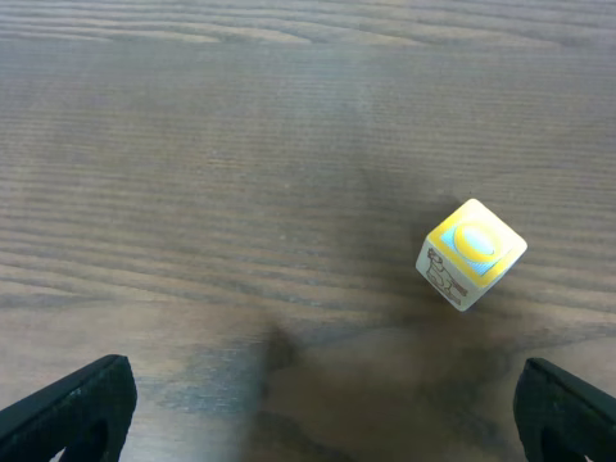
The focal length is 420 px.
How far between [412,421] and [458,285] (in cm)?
5.7

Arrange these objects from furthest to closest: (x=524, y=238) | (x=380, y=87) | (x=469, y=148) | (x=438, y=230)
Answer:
(x=380, y=87) > (x=469, y=148) > (x=524, y=238) > (x=438, y=230)

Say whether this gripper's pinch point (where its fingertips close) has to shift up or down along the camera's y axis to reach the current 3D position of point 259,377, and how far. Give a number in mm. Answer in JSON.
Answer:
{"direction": "down", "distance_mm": 28}

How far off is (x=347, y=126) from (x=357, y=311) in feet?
0.356

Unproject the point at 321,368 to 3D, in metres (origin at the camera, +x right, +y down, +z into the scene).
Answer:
(0.006, 0.058, 0.176)

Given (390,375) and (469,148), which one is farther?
(469,148)

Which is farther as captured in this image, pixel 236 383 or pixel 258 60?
pixel 258 60

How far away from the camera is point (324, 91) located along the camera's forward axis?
9.92 inches

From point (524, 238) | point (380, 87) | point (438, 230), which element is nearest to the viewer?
point (438, 230)

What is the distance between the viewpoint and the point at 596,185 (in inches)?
8.22

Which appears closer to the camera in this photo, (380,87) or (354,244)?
(354,244)

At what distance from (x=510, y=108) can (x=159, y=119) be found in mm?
205

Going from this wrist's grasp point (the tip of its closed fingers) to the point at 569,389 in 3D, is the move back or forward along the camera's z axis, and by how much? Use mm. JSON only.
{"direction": "back", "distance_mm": 21}

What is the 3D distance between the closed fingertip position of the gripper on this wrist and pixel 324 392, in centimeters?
8.3

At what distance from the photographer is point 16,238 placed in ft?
0.711

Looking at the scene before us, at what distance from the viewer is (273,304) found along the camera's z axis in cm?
19.1

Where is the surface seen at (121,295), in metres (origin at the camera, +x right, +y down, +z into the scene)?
(-0.088, 0.030, 0.198)

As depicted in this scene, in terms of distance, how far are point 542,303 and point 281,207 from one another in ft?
0.428

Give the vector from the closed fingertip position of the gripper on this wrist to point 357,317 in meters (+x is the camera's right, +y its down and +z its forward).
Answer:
(0.020, 0.005, 0.090)

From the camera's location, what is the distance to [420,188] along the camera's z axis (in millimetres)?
215

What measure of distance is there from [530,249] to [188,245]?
0.166m

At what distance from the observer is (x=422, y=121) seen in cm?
23.6

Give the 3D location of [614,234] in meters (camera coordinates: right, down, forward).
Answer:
(0.148, 0.002, 0.195)

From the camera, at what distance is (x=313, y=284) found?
7.64 inches

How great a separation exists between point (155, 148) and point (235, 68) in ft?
0.245

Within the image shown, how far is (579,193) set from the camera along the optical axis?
208mm

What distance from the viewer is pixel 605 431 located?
64mm
